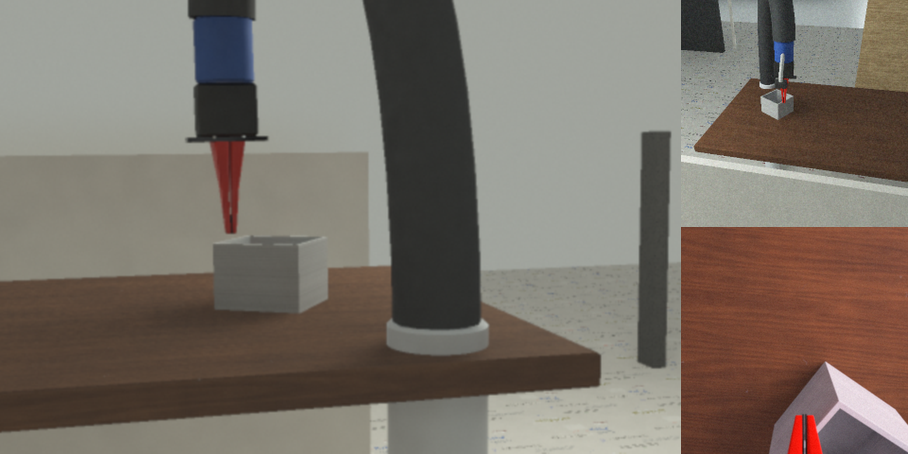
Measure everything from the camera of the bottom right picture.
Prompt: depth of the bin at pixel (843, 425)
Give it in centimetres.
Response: 21.5

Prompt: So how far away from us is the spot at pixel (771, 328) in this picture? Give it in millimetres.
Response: 191

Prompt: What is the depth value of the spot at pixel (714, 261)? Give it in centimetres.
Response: 17.6

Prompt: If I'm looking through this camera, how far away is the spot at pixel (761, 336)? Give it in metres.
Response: 0.193

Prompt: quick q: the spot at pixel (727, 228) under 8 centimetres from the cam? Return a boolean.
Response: False

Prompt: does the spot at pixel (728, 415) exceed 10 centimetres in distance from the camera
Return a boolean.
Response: True

